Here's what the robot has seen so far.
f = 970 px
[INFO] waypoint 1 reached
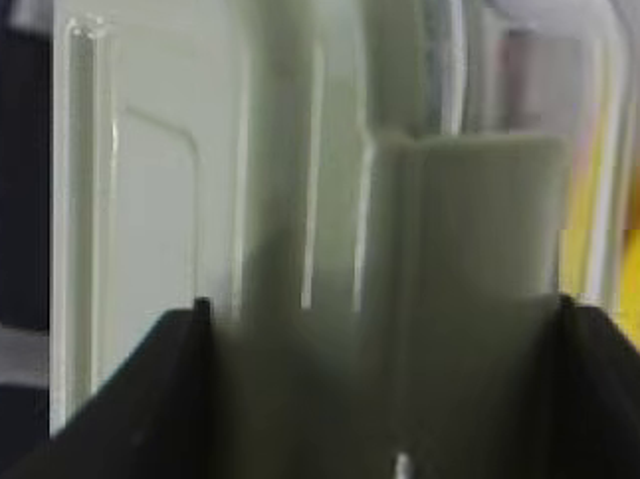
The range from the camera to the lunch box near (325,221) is 103 mm.
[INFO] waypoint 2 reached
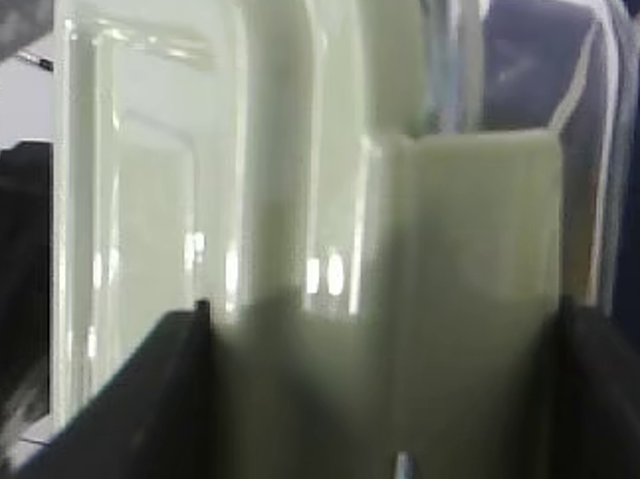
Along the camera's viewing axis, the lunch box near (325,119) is 97 mm out.
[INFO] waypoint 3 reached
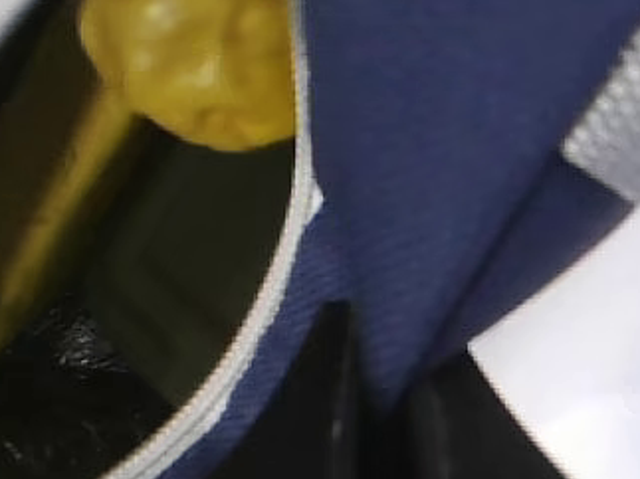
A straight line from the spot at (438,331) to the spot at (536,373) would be 219 mm long.
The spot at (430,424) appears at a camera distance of 89 mm.
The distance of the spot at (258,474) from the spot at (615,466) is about 254 mm.
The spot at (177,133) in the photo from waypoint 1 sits 128 mm from the camera.
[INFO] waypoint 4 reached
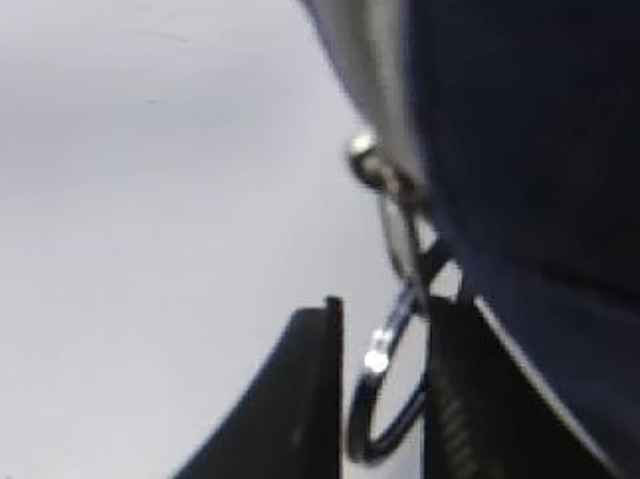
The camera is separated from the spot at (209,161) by 204 mm.
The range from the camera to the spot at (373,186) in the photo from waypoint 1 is 98 mm.
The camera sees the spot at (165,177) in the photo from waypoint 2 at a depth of 126 mm.
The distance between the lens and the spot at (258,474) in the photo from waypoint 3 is 82 mm.
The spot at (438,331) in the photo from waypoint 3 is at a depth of 105 mm.
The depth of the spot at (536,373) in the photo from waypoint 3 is 315 mm.
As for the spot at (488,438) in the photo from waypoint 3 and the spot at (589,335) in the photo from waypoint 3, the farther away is the spot at (589,335) in the photo from waypoint 3.
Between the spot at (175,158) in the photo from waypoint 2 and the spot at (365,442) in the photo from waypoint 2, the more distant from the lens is the spot at (175,158) in the photo from waypoint 2.
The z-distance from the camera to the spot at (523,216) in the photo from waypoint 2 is 98 mm.
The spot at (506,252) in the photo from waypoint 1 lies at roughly 103 mm from the camera.
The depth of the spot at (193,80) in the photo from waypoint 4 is 213 mm.
